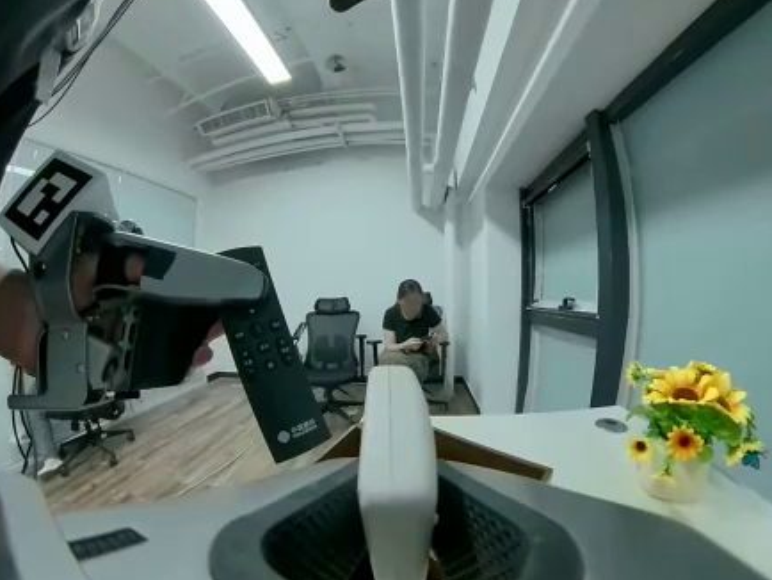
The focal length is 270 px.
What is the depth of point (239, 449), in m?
1.64
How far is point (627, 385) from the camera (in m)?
0.89
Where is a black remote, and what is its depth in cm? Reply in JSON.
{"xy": [273, 349], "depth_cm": 17.6}
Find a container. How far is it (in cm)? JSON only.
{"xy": [486, 456], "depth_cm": 23.2}
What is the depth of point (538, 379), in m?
1.79
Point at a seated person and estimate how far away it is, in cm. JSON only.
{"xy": [410, 324], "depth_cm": 196.9}
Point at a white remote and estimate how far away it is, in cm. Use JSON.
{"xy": [392, 484], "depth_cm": 7.1}
